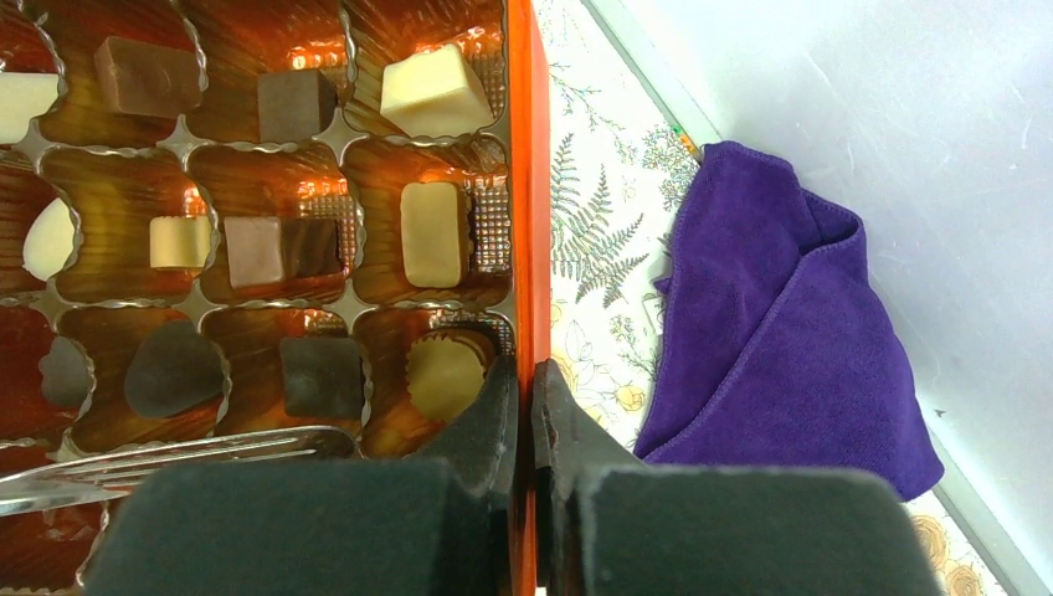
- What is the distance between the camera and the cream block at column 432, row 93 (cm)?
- ~14.5 cm
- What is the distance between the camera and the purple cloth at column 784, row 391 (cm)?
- ~30.7 cm
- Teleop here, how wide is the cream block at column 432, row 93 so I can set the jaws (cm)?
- ~2.9 cm
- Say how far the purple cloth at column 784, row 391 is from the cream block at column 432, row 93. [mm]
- ~259 mm
